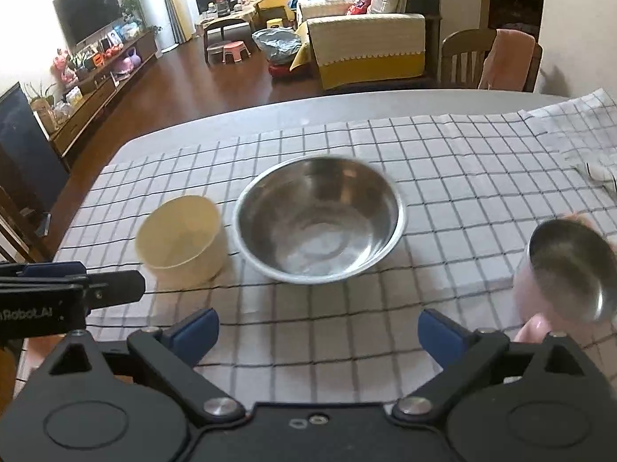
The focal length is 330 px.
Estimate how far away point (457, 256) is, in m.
0.358
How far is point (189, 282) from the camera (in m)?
0.348
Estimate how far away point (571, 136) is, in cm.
46.6
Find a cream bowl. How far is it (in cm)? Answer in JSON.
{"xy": [180, 239], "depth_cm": 40.5}
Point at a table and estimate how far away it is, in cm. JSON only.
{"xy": [371, 104], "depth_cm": 59.7}
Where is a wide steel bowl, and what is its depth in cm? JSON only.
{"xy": [320, 219], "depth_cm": 41.3}
